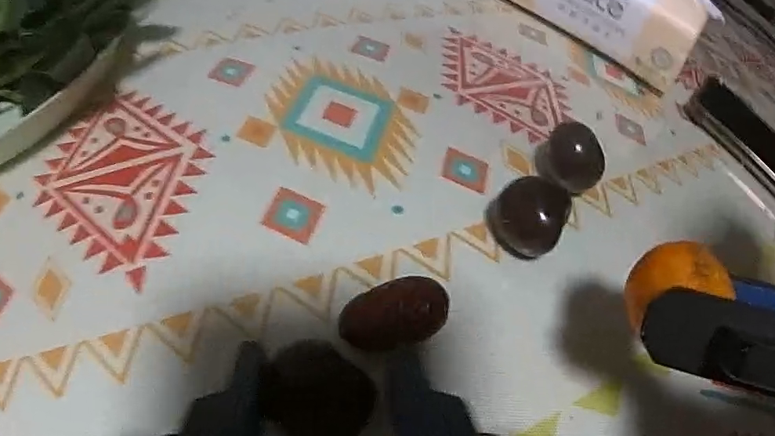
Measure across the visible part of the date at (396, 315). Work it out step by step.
Actual span: about 3.2 cm
Edges: (341, 336), (448, 296)
Apparent span = sqrt((448 - 341)^2 + (336 - 296)^2) = 114 px
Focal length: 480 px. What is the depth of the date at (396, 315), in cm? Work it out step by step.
Distance from the camera = focal length * actual span / apparent span = 480 * 3.2 / 114 = 13.5 cm
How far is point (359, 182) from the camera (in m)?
0.18
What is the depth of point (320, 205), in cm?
16.8
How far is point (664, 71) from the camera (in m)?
0.22
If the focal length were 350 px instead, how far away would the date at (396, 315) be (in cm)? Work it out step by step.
Distance from the camera = focal length * actual span / apparent span = 350 * 3.2 / 114 = 9.8 cm
